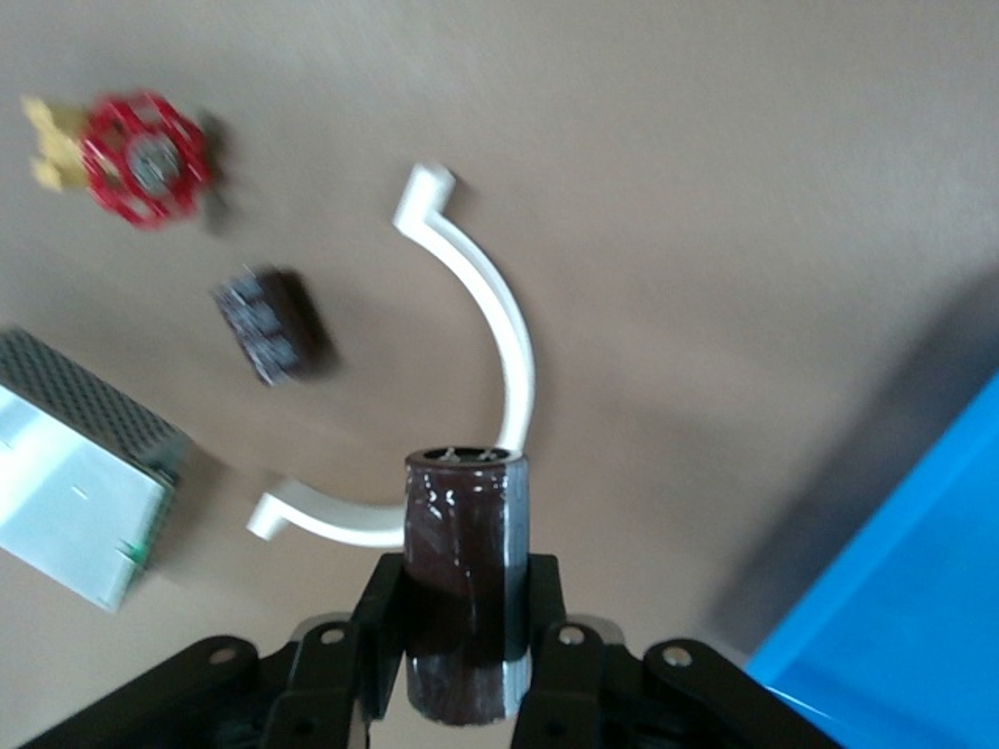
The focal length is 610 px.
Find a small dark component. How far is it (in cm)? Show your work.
Location: (275, 325)
Edge pixels: (239, 346), (314, 308)
Span in the image = √((314 − 239)² + (346 − 308)²) = 84 px
Actual span ≈ 3.8 cm
Depth = focal length × actual span ÷ span in the image = 610 × 3.8 ÷ 84 = 27.6 cm
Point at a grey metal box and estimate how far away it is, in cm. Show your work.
Location: (69, 486)
Edge pixels: (7, 549), (112, 387)
Span in the image = √((112 − 7)² + (549 − 387)²) = 193 px
Actual span ≈ 10.2 cm
Depth = focal length × actual span ÷ span in the image = 610 × 10.2 ÷ 193 = 32.2 cm
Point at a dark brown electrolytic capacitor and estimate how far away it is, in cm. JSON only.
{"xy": [465, 587], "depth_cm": 13.5}
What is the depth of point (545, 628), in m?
0.124
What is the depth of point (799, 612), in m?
0.256
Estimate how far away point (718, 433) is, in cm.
26.8
